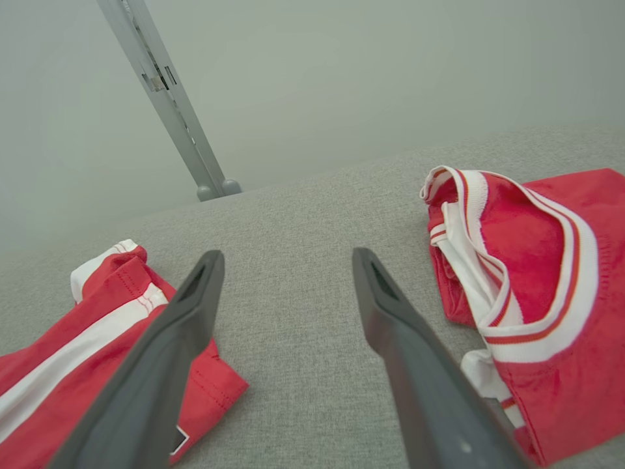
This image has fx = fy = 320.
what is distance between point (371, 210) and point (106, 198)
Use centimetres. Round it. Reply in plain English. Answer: The distance of point (371, 210) from point (106, 198) is about 73 centimetres.
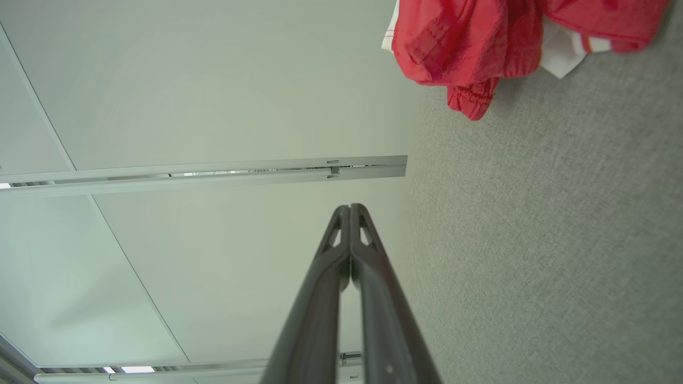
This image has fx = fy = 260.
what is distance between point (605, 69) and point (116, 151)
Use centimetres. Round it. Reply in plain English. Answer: The distance of point (605, 69) from point (116, 151) is about 100 centimetres.
